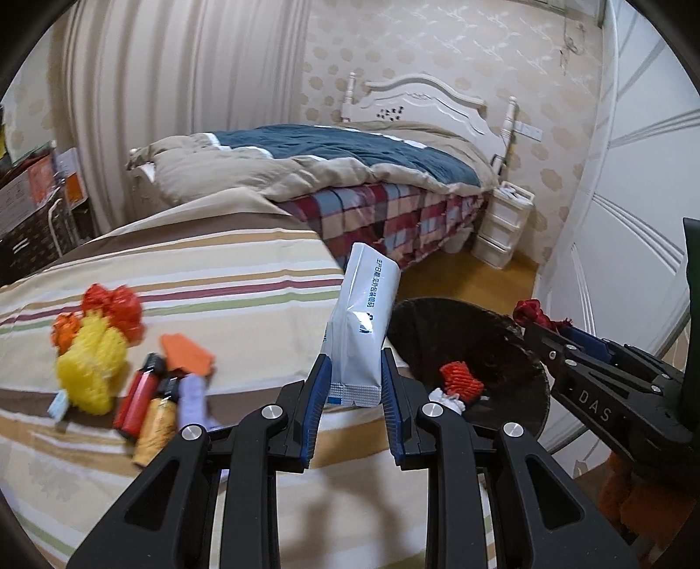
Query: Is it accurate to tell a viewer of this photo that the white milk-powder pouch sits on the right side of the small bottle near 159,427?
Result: yes
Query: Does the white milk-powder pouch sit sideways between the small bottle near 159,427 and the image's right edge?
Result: yes
